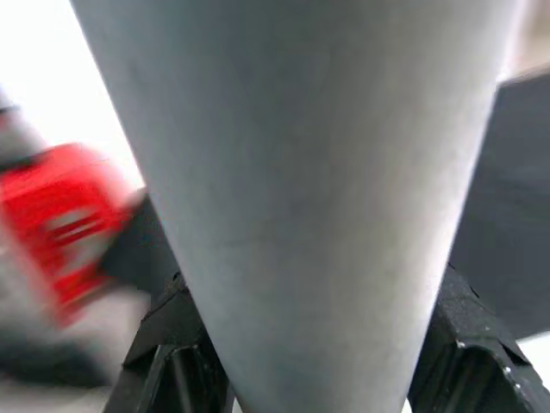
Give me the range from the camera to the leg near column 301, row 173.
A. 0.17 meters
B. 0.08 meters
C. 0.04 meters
C.
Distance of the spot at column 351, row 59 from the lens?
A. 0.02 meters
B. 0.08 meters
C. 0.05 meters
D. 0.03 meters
D.
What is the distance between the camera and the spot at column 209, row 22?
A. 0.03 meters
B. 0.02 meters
A.
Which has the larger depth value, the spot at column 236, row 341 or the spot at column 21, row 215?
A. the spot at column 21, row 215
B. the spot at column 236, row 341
A.
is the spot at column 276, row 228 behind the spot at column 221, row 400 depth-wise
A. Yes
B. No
B.
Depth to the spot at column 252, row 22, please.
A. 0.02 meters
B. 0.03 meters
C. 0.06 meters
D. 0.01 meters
B.
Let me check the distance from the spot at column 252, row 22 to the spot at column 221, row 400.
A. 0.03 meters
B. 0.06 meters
B.
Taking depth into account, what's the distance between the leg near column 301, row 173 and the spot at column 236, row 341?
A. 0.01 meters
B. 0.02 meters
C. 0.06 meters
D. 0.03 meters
D.
